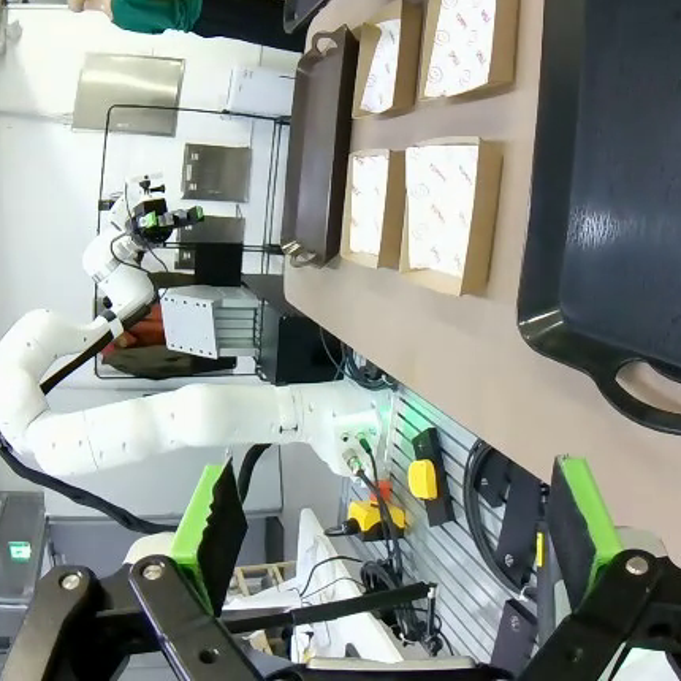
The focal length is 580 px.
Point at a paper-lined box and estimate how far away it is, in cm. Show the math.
Position in the image: (452, 173)
Edge pixels: (446, 292), (455, 138)
Size in the image = √((455 − 446)² + (292 − 138)²) = 154 px
Real size ≈ 14.6 cm
Distance from the camera = focal length × real size / size in the image = 580 × 14.6 / 154 = 55.0 cm
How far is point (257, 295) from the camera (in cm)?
213.7
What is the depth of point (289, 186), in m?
1.101
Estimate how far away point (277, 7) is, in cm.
255.9
